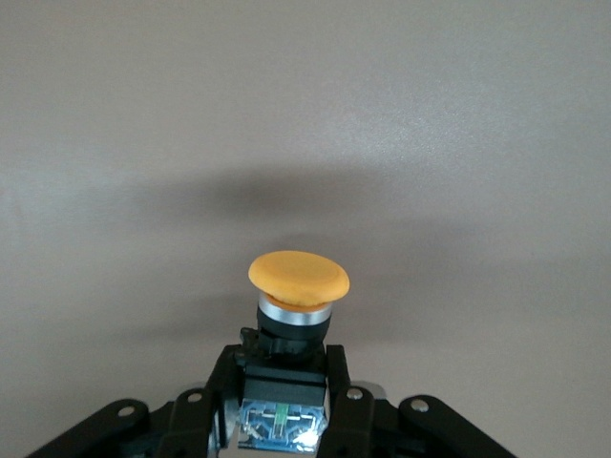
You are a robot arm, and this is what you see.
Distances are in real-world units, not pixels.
As the crow flies, the spot at (x=81, y=251) to the spot at (x=178, y=324) is 3.0 inches.
The camera is separated from the spot at (x=291, y=208) by 8.5 inches.
The range from the camera to the spot at (x=81, y=251) is 9.2 inches.
From the lens, the spot at (x=306, y=64) is about 8.0 inches away.
